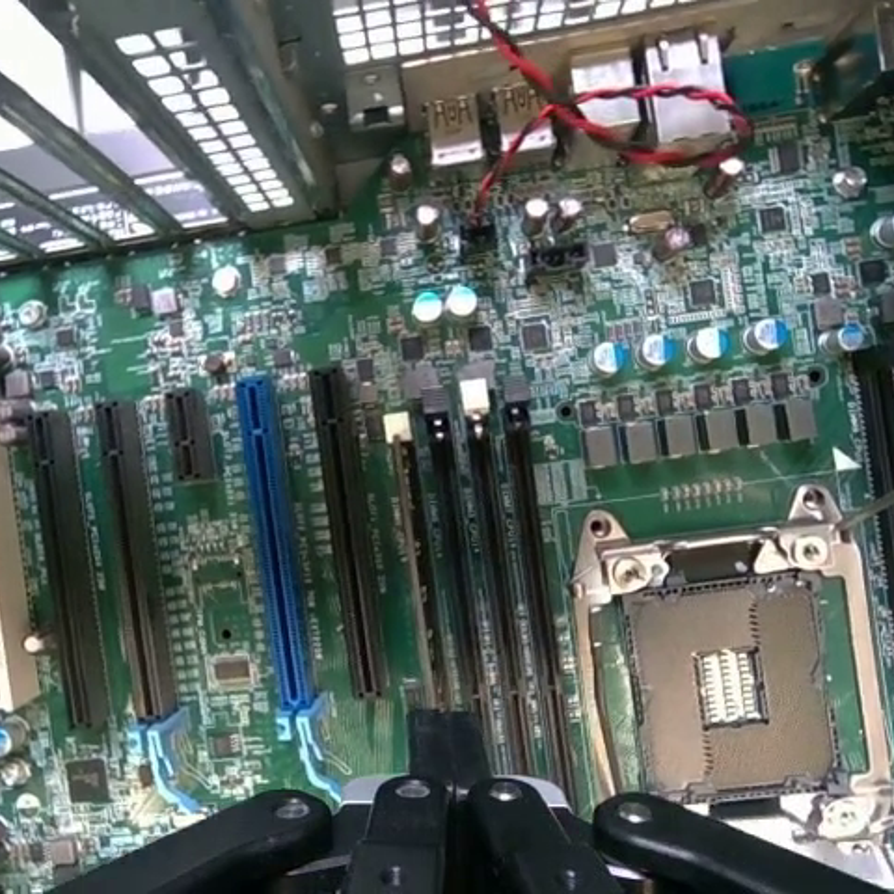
I need the width of the bare CPU socket.
48 mm
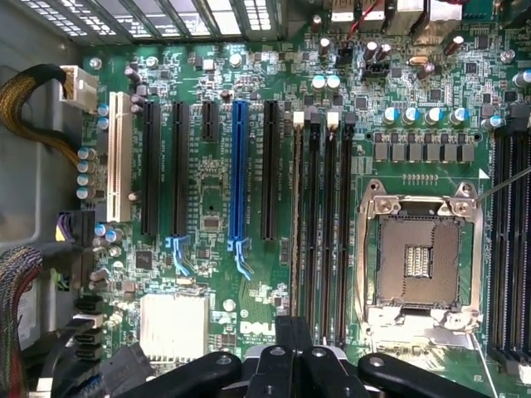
I need the width of the CPU socket.
77 mm
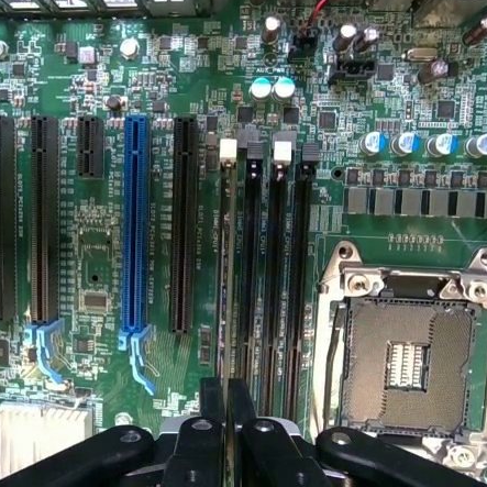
I need the width of the square silver processor socket.
48 mm
